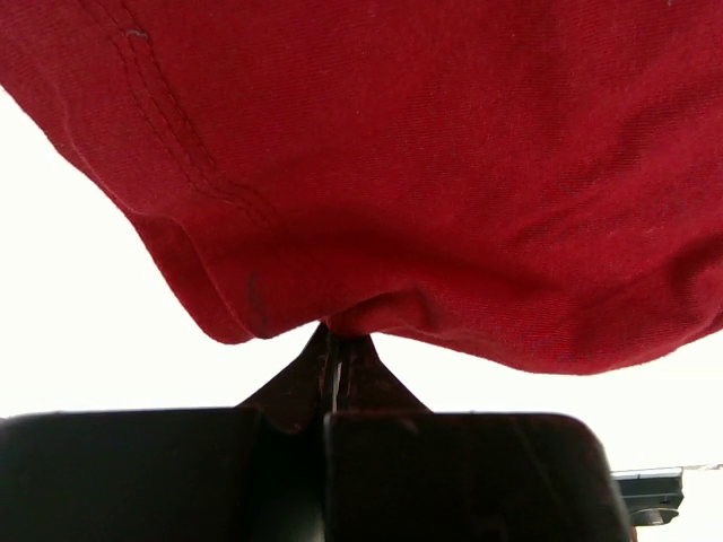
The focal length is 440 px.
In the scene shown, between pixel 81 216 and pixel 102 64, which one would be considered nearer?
pixel 102 64

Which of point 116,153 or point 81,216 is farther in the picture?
point 81,216

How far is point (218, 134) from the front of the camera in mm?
94

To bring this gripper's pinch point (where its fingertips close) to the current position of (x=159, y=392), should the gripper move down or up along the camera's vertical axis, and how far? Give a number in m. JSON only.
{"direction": "down", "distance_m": 0.039}

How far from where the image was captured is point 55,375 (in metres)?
0.202

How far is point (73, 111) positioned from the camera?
9.0 centimetres

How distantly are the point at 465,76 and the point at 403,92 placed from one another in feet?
0.043

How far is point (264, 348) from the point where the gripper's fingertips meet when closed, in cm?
4.5

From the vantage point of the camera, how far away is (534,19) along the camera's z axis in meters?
0.082

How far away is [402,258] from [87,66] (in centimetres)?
8.3

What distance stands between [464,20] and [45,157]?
0.108 m

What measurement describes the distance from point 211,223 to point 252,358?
0.281 feet

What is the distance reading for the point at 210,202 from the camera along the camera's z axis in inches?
4.15

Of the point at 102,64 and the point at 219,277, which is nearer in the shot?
the point at 102,64

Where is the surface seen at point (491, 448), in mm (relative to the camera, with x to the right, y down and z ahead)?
(9, 12, 32)

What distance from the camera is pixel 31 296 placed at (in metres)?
0.158

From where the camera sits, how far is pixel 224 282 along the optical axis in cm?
12.4

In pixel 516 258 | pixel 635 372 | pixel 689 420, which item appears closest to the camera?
pixel 516 258

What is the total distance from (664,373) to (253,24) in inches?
7.55

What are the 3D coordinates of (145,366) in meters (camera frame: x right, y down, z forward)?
(-0.096, 0.039, 0.192)

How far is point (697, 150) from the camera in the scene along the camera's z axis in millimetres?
101

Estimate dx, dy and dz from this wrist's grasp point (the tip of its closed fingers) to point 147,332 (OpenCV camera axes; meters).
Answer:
(-0.080, 0.005, 0.023)

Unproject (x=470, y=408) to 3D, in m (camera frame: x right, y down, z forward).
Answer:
(0.050, 0.062, 0.207)

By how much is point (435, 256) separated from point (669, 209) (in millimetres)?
61

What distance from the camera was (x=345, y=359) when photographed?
0.104 meters

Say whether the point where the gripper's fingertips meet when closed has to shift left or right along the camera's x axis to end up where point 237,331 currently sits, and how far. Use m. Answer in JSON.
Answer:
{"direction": "left", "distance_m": 0.033}

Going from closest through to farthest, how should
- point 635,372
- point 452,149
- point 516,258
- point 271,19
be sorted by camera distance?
1. point 271,19
2. point 452,149
3. point 516,258
4. point 635,372
